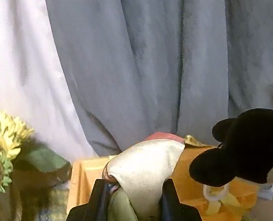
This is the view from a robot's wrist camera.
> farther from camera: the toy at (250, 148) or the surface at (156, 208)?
The toy at (250, 148).
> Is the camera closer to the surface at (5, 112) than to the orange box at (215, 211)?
Nope.
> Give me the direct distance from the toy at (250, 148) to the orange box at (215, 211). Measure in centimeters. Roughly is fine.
20 cm.
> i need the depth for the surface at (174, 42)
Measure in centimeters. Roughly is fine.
46 cm.
